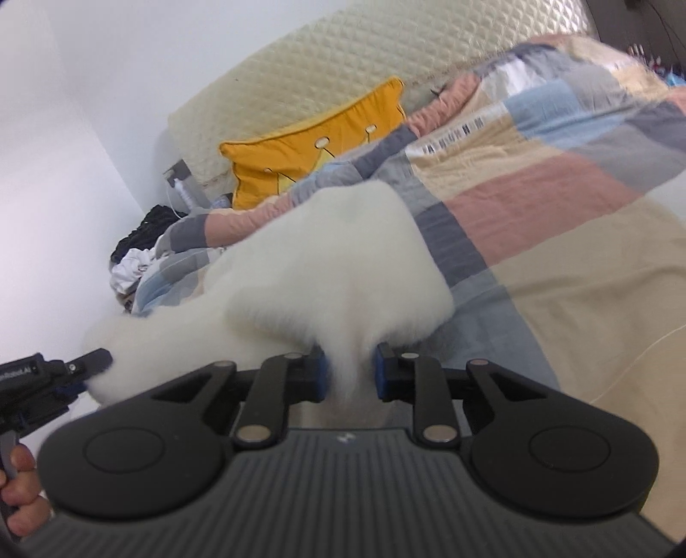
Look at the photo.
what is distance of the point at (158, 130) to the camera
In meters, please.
1.192 m

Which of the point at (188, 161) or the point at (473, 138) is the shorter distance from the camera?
The point at (473, 138)

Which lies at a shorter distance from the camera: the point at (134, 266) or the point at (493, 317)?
The point at (493, 317)

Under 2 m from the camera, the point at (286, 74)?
Yes

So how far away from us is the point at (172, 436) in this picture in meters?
0.049 m

